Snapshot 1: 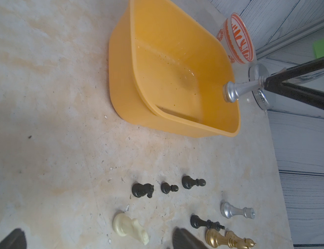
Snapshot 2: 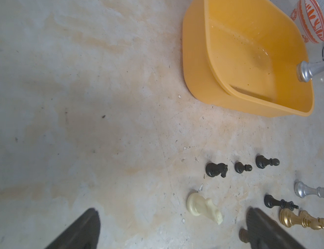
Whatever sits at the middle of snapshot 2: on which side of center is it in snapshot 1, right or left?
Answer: left
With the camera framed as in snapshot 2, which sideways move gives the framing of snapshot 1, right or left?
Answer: right
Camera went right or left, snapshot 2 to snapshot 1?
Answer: right
